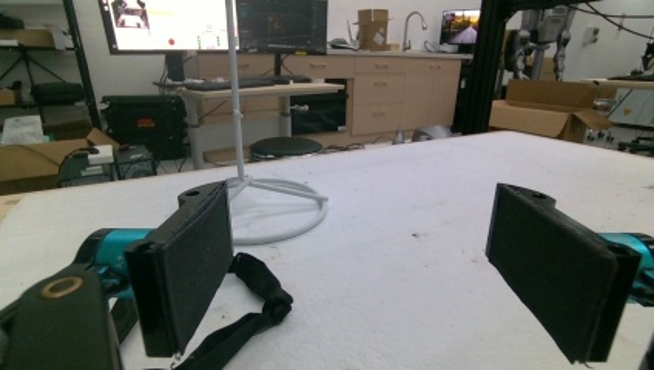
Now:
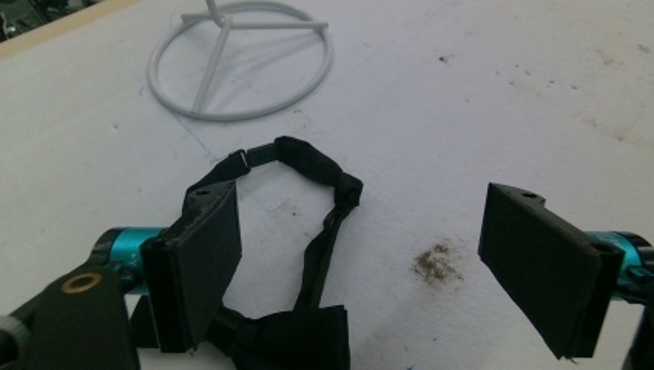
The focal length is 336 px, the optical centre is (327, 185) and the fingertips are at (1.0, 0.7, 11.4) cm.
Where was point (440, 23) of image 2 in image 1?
[422, 213]
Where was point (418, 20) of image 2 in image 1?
[404, 209]
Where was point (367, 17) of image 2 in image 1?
[363, 201]
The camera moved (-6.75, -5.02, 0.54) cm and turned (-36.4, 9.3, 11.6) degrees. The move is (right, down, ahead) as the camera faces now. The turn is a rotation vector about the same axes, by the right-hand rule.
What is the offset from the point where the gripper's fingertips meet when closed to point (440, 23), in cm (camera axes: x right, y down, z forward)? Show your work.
In image 1: (422, 213)
Lens distortion: small
Corrected for the turn = (422, 213) rotated by (36.4, -9.3, -11.6) degrees = (355, -36)
Shift in x = 355 - 440 = -85 px
Pixels from centre = 355 - 327 = 28 px
Depth = (focal length * move right - pixels from centre * move ahead) / shift = (336 * (-6.75) - 28 * 0.54) / (-85) = (-2268 - 15.12) / (-85) = -2283.12 / (-85) = 26.9 cm
Right of the camera = (x - centre x) * depth / focal length = (440 - 327) * 26.9 / 336 = 9.0 cm
Down from the camera = (y - centre y) * depth / focal length = (23 - 185) * 26.9 / 336 = -13.0 cm
Offset = (right, down, depth) - fingertips = (9.0, -13.0, 26.9) - (1.0, 0.7, 11.4) = (8.0, -13.7, 15.5) cm
Between the fingers? no
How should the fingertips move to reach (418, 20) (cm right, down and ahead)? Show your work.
In image 1: (404, 209)
Lens distortion: small
Corrected for the turn = (404, 209) rotated by (36.4, -9.3, -11.6) degrees = (335, -38)
Shift in x = 335 - 418 = -83 px
Pixels from centre = 335 - 327 = 8 px
Depth = (focal length * move right - pixels from centre * move ahead) / shift = (336 * (-6.75) - 8 * 0.54) / (-83) = (-2268 - 4.32) / (-83) = -2272.32 / (-83) = 27.4 cm
Right of the camera = (x - centre x) * depth / focal length = (418 - 327) * 27.4 / 336 = 7.4 cm
Down from the camera = (y - centre y) * depth / focal length = (20 - 185) * 27.4 / 336 = -13.5 cm
Offset = (right, down, depth) - fingertips = (7.4, -13.5, 27.4) - (1.0, 0.7, 11.4) = (6.4, -14.2, 16.0) cm
Between the fingers? no
